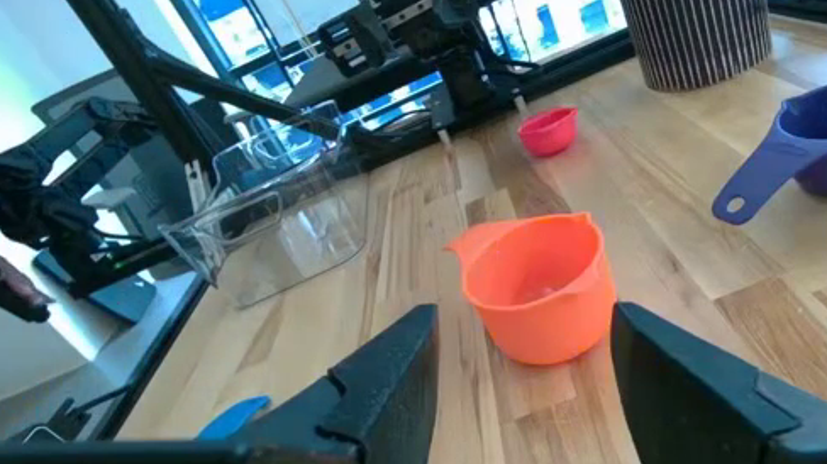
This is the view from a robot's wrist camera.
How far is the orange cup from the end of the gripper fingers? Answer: 9.9 in
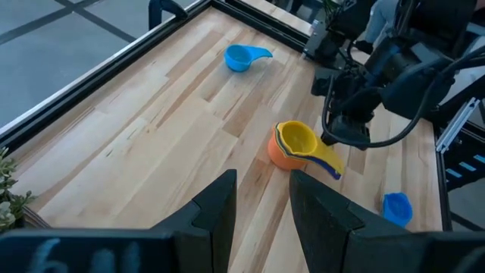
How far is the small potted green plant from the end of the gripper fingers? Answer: 8.5 in
